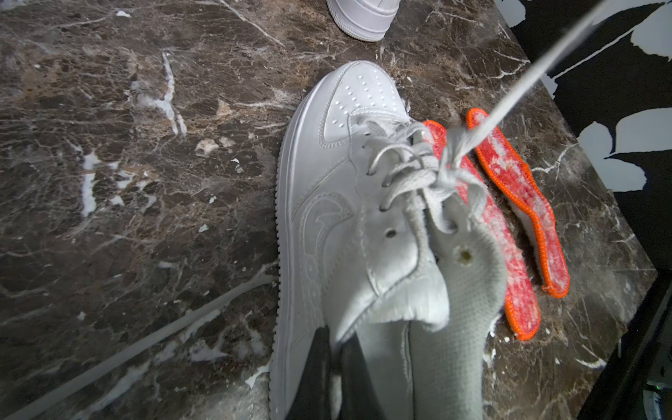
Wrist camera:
The camera's distance to the point at x=112, y=100 comes out to 16 cm.
The camera's distance to the point at x=356, y=29 comes out to 27 cm.
The camera's distance to the point at x=156, y=50 comes out to 19 cm.
The camera's distance to the point at x=67, y=30 comes out to 17 cm.
The camera's distance to the point at x=82, y=388 comes out to 12 cm.
